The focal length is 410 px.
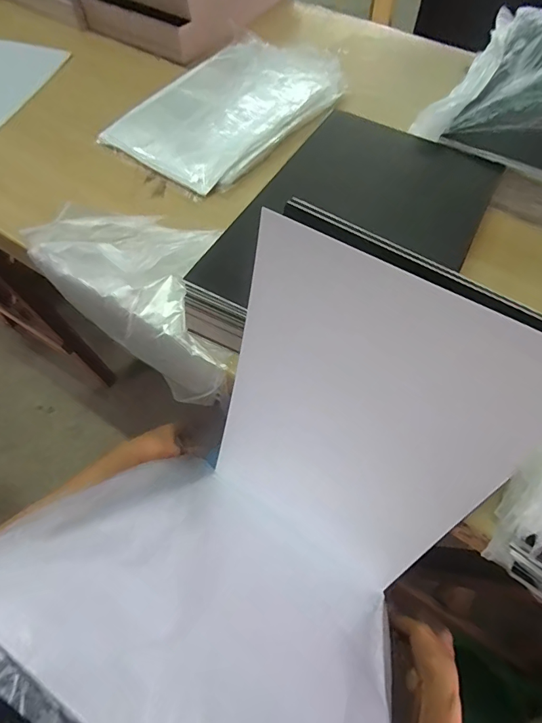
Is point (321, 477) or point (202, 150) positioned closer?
point (321, 477)

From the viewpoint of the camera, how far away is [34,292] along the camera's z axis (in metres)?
1.39

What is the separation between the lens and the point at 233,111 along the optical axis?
66.9cm

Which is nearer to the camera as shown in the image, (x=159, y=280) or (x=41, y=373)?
(x=159, y=280)

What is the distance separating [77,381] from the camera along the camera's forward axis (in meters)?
1.54

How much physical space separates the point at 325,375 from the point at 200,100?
53.1 centimetres

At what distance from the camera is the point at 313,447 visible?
0.49 m

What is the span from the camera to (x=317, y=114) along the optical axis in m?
0.69

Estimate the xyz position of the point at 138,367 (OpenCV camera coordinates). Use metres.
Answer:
(-0.490, 0.023, 1.535)

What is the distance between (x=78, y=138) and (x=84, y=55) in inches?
7.33

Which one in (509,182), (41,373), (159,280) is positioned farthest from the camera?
(41,373)

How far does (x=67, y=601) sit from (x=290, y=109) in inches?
28.90

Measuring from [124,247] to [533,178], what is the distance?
0.55m

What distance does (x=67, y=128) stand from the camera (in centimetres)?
78.5

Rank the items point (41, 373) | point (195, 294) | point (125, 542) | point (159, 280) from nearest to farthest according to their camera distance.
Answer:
point (125, 542)
point (195, 294)
point (159, 280)
point (41, 373)

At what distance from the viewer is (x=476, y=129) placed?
0.57 m

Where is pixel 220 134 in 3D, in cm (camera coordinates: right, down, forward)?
(-7.9, -35.4, 64.5)

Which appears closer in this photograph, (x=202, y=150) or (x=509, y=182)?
(x=509, y=182)

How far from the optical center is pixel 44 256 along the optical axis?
1.746ft

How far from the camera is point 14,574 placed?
21.3 centimetres

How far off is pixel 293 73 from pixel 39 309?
114.5 cm

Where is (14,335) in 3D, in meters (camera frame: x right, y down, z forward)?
(-1.018, -0.103, 1.644)

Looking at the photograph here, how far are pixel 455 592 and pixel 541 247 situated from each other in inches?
29.07
